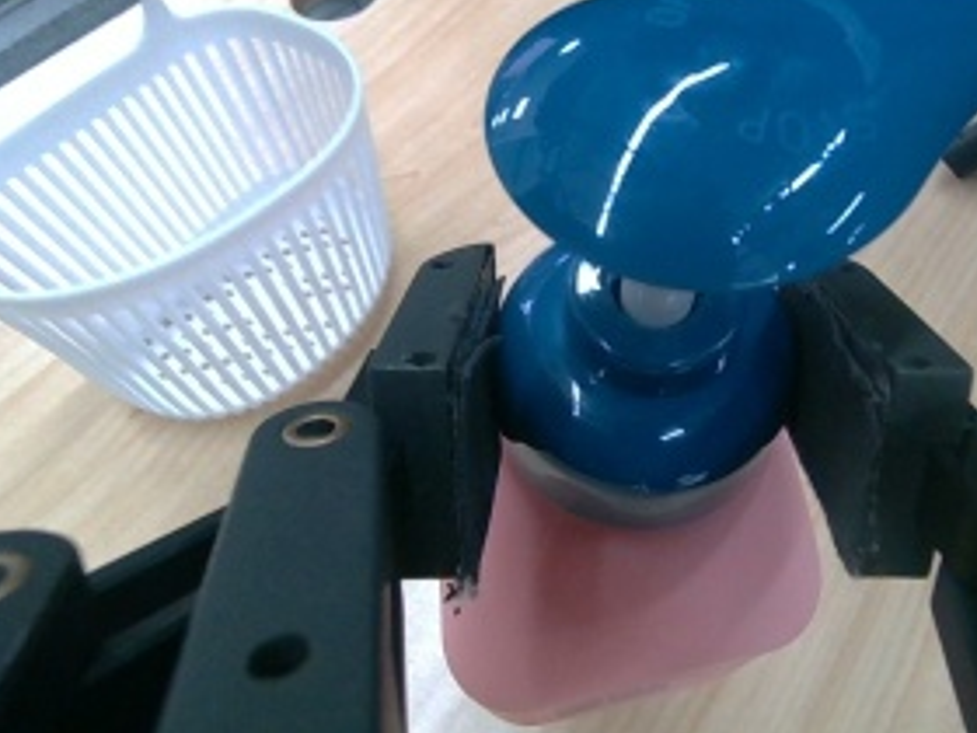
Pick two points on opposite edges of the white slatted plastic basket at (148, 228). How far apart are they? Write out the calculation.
Actual span ≈ 12.6 cm
Edges: (63, 356), (180, 13)
Span in pixels = √((180 - 63)² + (356 - 13)²) = 362 px
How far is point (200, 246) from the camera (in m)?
0.214
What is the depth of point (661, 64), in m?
0.062
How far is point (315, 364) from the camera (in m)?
0.291
